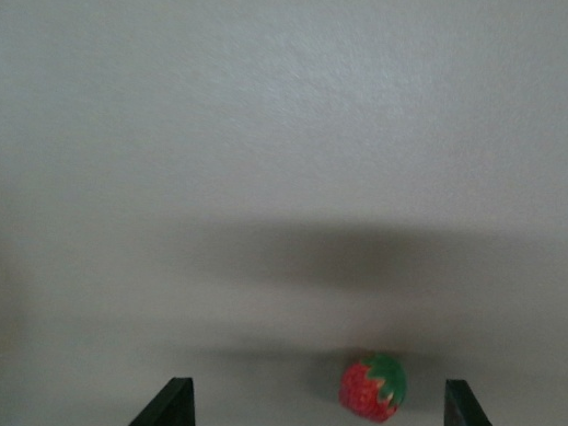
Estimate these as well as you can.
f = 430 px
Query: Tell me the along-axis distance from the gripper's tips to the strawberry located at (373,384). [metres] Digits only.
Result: 0.034
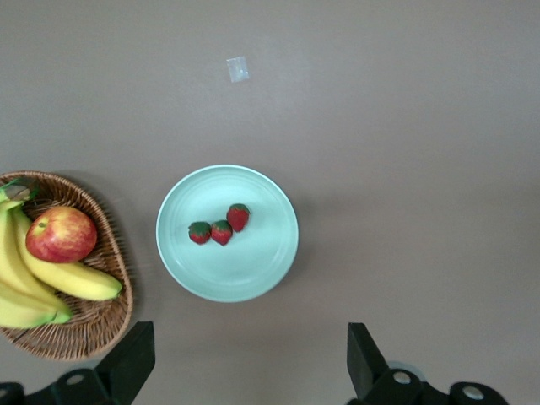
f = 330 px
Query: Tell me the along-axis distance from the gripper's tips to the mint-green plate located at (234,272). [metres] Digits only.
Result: 0.320
